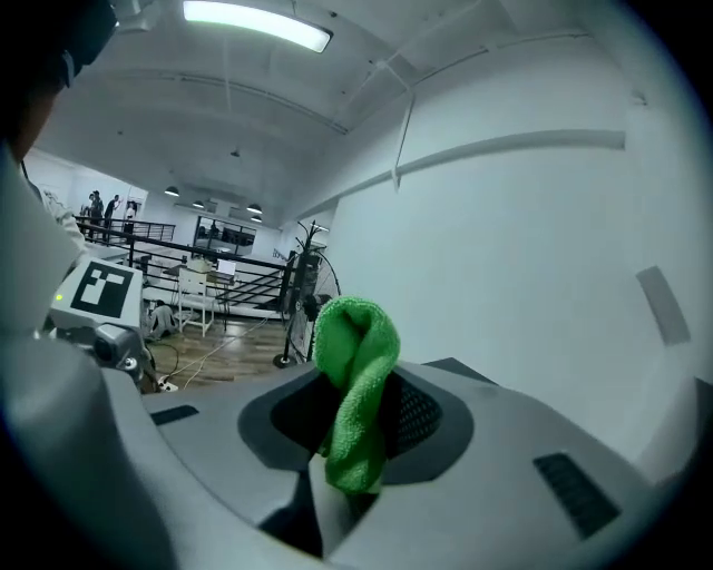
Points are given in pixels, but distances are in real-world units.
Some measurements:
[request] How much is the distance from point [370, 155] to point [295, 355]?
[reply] 8.4 feet
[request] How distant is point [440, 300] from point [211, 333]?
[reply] 9.1 feet
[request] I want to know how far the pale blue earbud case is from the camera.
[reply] No pale blue earbud case in this image
